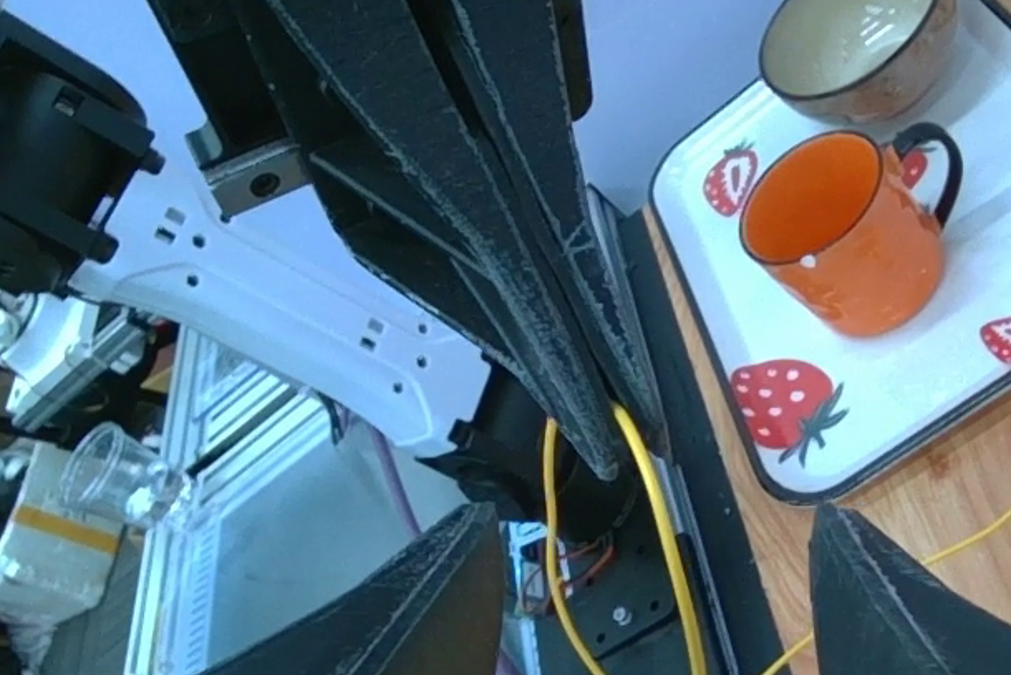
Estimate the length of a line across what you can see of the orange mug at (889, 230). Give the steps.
Real size ≈ 10.9 cm
Edge pixels: (796, 148), (940, 275)
Size in pixels = √((940 − 796)² + (275 − 148)²) = 192 px
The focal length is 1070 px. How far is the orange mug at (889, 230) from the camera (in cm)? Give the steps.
Depth = focal length × real size / size in pixels = 1070 × 10.9 / 192 = 60.7 cm
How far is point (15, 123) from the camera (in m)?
0.43
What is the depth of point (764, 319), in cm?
68.2
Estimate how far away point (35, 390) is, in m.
1.37
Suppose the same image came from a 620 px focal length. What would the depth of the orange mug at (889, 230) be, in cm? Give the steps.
Depth = focal length × real size / size in pixels = 620 × 10.9 / 192 = 35.2 cm
